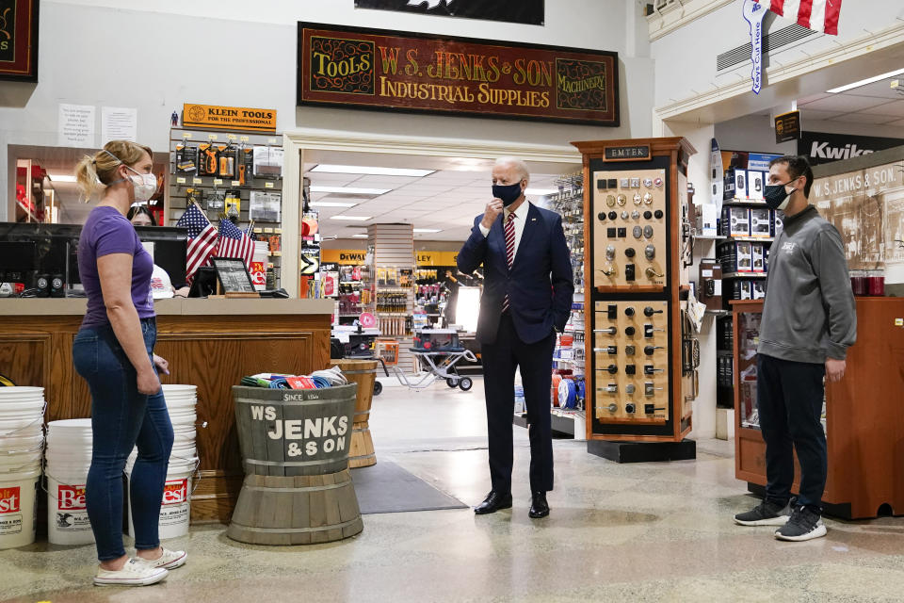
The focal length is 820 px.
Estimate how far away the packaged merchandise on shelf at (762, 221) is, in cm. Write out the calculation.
Endpoints: (761, 208), (761, 237)
Real size: about 25.9 cm
Size in pixels = 237 - 208 = 29 px
Depth = focal length * real size / size in pixels = 820 * 25.9 / 29 = 732.3 cm
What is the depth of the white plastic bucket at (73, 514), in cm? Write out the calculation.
Endpoints: (70, 482), (71, 546)
Real size: about 26.1 cm
Size in pixels = sqrt((71 - 70)^2 + (546 - 482)^2) = 64 px
Depth = focal length * real size / size in pixels = 820 * 26.1 / 64 = 334.4 cm
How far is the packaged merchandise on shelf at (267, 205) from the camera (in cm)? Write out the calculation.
Endpoints: (249, 206), (281, 206)
Real size: about 24.2 cm
Size in pixels = 281 - 249 = 32 px
Depth = focal length * real size / size in pixels = 820 * 24.2 / 32 = 620.1 cm
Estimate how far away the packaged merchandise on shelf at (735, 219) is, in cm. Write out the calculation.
Endpoints: (735, 205), (735, 237)
Real size: about 26.9 cm
Size in pixels = 237 - 205 = 32 px
Depth = focal length * real size / size in pixels = 820 * 26.9 / 32 = 689.3 cm
